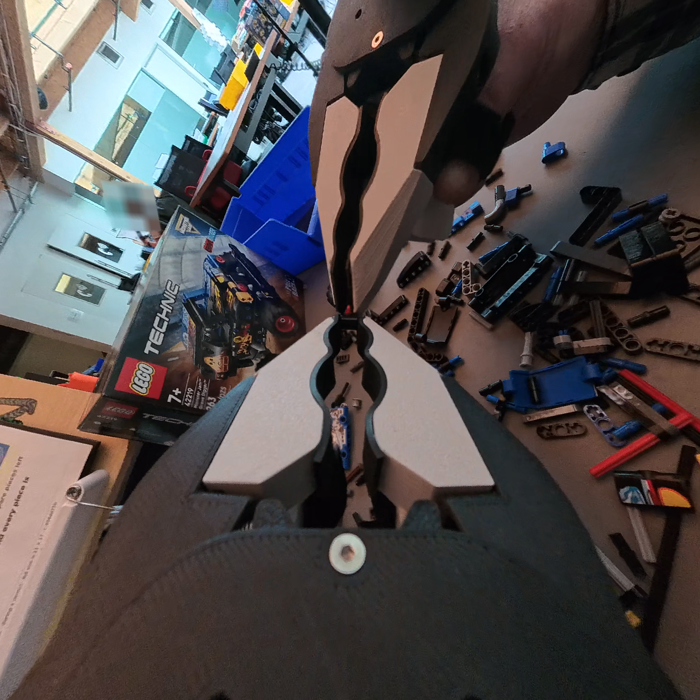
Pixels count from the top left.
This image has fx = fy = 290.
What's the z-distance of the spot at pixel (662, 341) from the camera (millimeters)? ~147 millimeters.
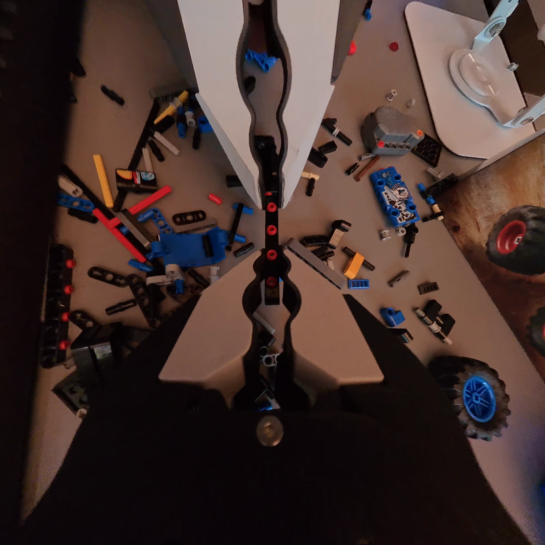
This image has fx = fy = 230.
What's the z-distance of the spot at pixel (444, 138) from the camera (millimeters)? ~254 millimeters.
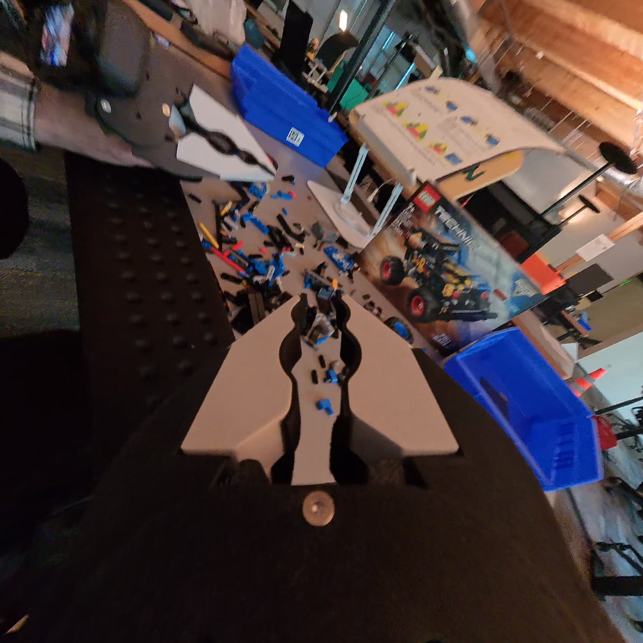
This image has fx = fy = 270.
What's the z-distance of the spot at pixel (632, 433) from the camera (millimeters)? ~3092 millimeters.
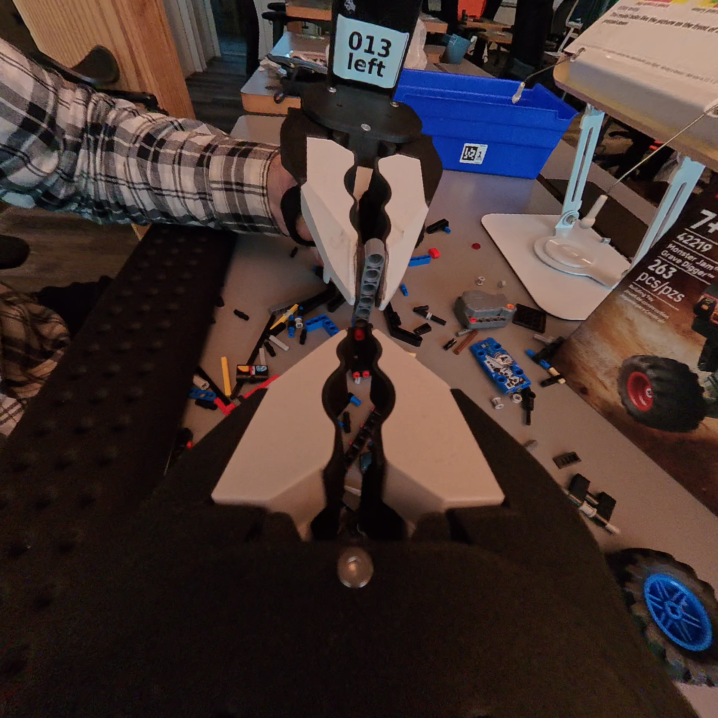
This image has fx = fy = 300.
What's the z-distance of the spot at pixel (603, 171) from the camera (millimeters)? ~613 millimeters.
